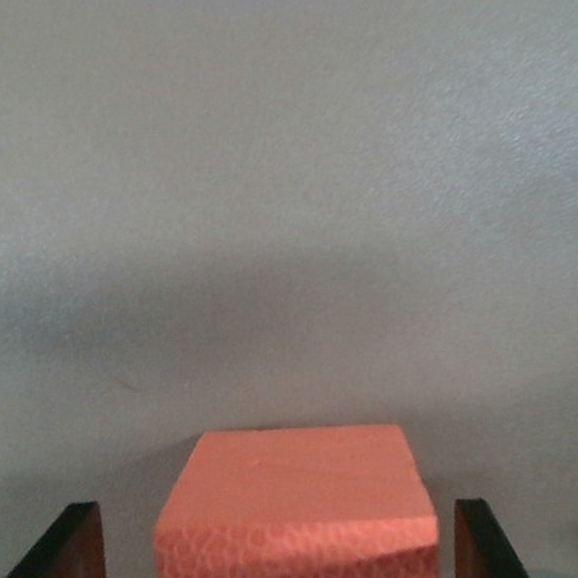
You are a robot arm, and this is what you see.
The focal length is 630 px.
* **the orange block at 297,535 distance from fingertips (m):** 0.039
